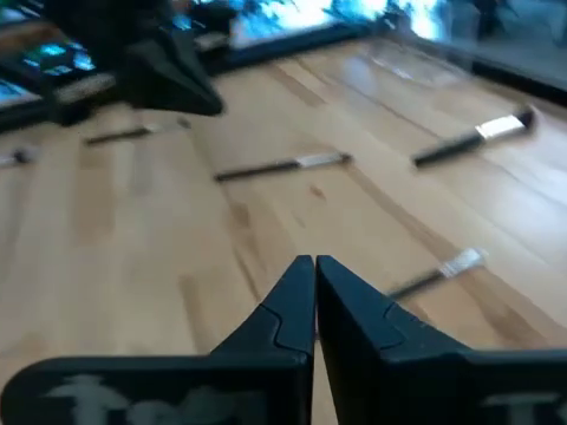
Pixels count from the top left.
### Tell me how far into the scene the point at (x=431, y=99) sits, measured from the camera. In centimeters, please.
43.9

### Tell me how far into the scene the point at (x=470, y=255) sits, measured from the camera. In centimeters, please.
25.1

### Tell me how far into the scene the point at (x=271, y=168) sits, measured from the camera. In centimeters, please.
36.7

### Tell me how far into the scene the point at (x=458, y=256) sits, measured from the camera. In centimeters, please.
25.2

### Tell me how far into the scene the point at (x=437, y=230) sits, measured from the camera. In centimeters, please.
27.4

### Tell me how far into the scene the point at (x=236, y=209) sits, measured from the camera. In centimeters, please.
32.7

